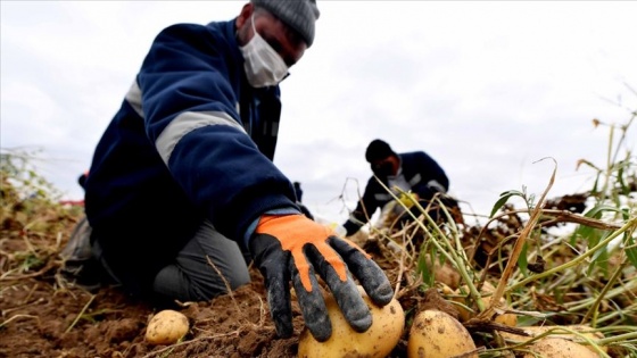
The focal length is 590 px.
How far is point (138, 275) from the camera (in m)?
1.446
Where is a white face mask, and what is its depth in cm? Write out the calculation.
Pixel: (262, 61)
Edges: (253, 15), (272, 84)
Apparent size = √((272 − 253)² + (84 − 15)²) = 72 px
True size ≈ 19.5 cm
Distance = focal length × true size ÷ apparent size = 590 × 19.5 ÷ 72 = 159.8 cm
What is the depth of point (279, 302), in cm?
79.3
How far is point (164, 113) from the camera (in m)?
1.091
